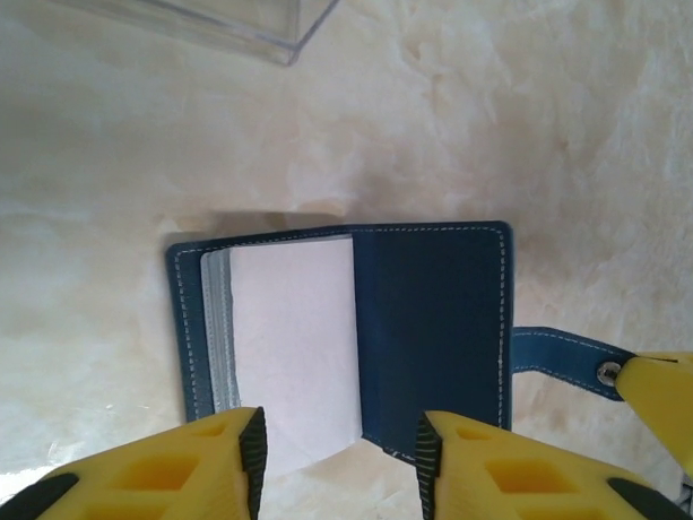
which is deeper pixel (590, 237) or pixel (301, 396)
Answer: Pixel (590, 237).
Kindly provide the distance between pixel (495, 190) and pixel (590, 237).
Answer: Approx. 131 millimeters.
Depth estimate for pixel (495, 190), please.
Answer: Approx. 276 millimeters.
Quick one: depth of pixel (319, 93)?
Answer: Approx. 196 millimeters.
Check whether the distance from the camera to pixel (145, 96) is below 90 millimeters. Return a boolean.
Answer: False
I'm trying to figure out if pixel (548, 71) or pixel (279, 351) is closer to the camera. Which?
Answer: Pixel (279, 351).
